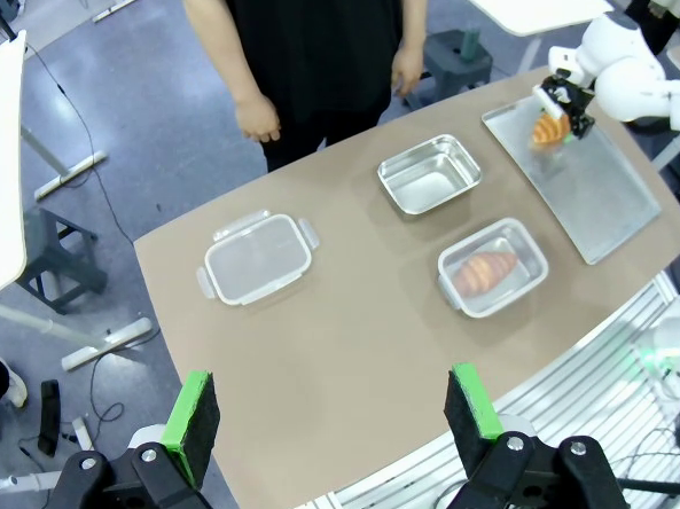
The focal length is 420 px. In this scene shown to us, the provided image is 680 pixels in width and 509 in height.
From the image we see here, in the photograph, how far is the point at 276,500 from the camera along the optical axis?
2.019 feet

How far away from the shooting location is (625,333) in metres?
0.836

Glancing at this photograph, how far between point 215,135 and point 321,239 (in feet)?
4.616

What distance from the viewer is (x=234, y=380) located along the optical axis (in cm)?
69.0

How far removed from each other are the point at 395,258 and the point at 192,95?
178.3 cm

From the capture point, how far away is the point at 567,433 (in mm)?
759

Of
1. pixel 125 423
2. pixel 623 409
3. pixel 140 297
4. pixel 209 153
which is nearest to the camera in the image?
pixel 623 409

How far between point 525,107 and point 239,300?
31.10 inches

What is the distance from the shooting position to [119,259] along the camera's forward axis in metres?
1.727

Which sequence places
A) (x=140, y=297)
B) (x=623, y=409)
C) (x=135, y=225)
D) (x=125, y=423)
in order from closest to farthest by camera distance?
(x=623, y=409)
(x=125, y=423)
(x=140, y=297)
(x=135, y=225)

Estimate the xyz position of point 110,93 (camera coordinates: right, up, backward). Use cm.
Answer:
(-135.6, 96.6, -208.4)

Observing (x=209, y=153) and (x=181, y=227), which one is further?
(x=209, y=153)

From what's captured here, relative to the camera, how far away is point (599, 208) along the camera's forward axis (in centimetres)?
80.0

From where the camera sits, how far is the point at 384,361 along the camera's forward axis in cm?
69.9

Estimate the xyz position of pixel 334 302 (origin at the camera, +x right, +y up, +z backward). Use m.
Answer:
(-0.010, -0.085, -0.738)

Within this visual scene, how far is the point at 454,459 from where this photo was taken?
0.752 meters

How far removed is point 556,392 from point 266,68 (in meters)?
0.915

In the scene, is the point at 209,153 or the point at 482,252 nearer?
the point at 482,252

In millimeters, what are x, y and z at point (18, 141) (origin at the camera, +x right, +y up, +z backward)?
(-940, 339, -930)

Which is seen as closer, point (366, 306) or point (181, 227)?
point (366, 306)

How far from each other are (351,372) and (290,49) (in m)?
0.591

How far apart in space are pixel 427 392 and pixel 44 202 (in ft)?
7.147

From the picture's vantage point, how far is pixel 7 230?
0.815m
